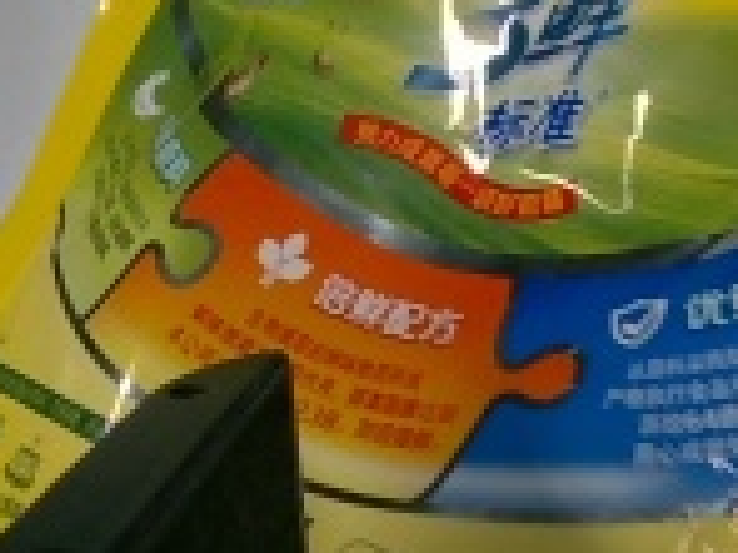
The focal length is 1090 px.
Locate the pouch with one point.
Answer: column 595, row 236
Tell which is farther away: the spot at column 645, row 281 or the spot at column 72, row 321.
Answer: The spot at column 72, row 321 is more distant.
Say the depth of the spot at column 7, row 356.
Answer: About 16.0 centimeters.
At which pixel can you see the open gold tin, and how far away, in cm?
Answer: The camera can't see the open gold tin from here.
